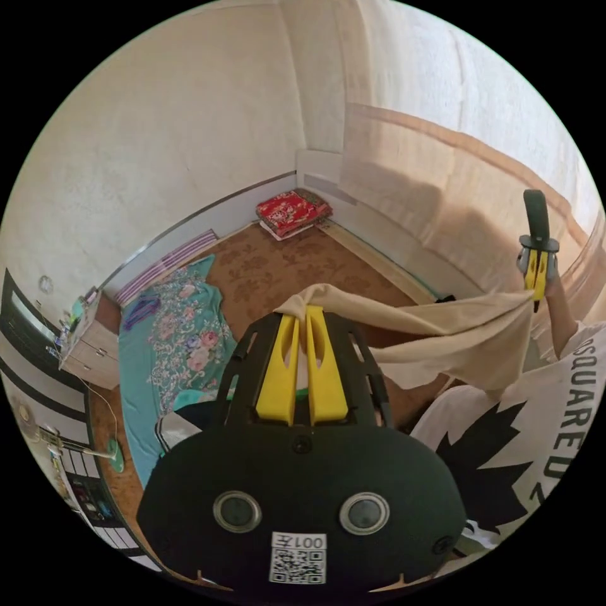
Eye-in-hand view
Looking at this photo, what's the depth of pixel x=310, y=171?
a) 11.4 feet
b) 5.0 feet
c) 7.5 feet
d) 3.3 feet

b

Between pixel x=295, y=160 and pixel x=250, y=153, what's closest to the camera?
a) pixel x=295, y=160
b) pixel x=250, y=153

b

Under 0.89 feet from the camera, pixel x=187, y=418?
a) Yes
b) No

b

